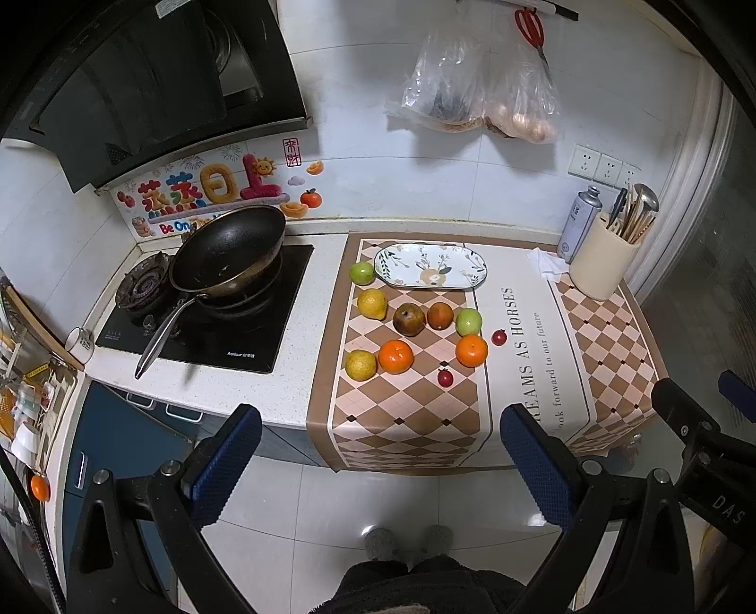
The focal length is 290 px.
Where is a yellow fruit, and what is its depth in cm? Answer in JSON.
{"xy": [371, 301], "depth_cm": 58.5}
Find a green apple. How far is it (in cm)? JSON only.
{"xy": [468, 322], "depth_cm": 55.8}
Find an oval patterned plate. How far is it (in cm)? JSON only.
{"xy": [402, 265], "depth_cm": 71.2}
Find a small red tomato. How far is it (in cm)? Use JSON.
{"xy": [444, 376], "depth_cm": 50.9}
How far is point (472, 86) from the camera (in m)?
0.404
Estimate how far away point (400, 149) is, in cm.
61.6
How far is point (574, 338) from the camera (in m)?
0.566
